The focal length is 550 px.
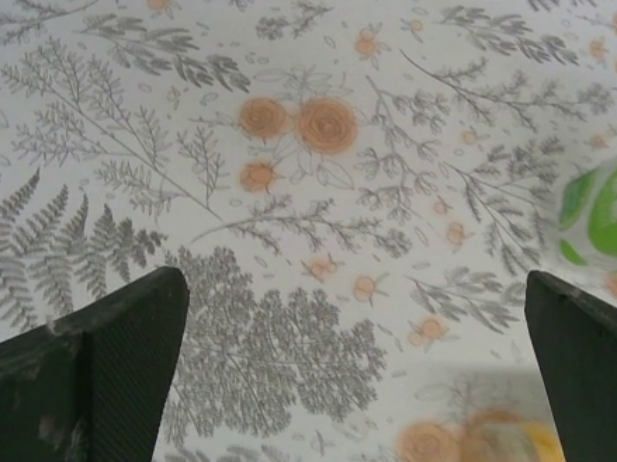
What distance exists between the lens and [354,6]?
0.376m

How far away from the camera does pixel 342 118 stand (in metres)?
0.355

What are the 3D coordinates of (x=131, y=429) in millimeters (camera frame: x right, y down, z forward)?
(-36, 40, 115)

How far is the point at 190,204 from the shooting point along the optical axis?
0.333 metres

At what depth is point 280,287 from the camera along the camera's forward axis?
0.327 meters

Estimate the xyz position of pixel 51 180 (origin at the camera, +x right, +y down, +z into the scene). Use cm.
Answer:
(-14.8, -3.0, 32.7)

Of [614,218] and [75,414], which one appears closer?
[75,414]

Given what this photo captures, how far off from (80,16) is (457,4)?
255 mm

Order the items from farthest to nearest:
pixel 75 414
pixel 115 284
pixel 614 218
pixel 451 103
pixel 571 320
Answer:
pixel 451 103 → pixel 115 284 → pixel 614 218 → pixel 571 320 → pixel 75 414

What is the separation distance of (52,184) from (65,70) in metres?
0.073

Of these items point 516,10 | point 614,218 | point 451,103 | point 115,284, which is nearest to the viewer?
point 614,218

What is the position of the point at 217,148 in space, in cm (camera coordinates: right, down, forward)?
(-5.6, -5.1, 34.2)

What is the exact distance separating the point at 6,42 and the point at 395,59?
245mm

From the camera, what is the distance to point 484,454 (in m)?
0.290

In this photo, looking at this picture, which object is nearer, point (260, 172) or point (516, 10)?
point (260, 172)

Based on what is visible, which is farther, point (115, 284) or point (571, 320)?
point (115, 284)

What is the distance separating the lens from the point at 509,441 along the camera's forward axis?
27.6 cm

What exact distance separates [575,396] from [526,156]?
281 mm

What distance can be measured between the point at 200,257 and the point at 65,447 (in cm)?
23.8

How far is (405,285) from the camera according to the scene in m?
0.335

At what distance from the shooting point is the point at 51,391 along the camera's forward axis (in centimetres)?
8.6

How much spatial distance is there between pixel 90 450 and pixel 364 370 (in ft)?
0.779

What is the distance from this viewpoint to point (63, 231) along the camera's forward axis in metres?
0.322
